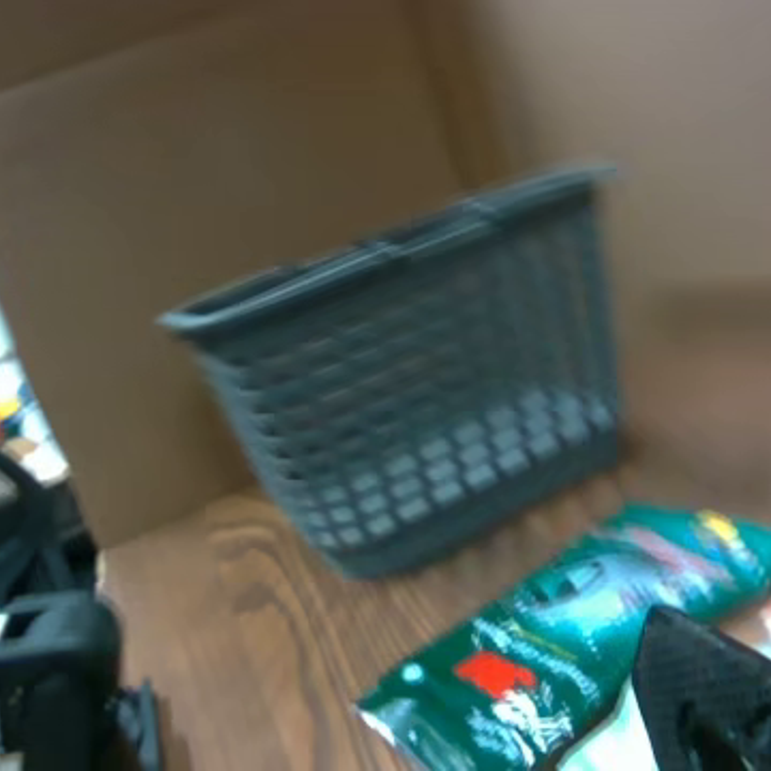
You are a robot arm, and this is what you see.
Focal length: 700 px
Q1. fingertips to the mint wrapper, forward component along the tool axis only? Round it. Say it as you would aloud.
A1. Twenty-three centimetres.

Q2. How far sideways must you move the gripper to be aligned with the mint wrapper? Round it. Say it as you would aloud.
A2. Eleven centimetres right.

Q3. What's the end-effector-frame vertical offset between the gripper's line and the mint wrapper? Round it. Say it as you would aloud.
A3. Twenty-eight centimetres down.

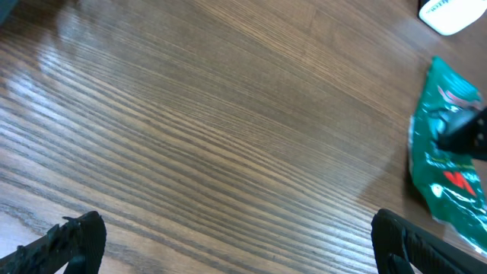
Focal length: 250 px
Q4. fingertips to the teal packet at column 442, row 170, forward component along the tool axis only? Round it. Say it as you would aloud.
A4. Twenty-one centimetres.

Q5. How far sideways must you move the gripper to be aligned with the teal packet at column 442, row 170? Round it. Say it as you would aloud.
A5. Twenty-seven centimetres right.

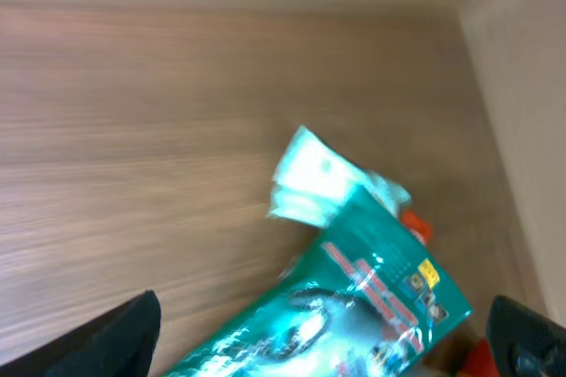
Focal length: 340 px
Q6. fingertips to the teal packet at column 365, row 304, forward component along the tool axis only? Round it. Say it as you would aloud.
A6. Twelve centimetres.

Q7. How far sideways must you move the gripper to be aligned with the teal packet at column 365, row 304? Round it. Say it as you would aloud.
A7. Three centimetres right.

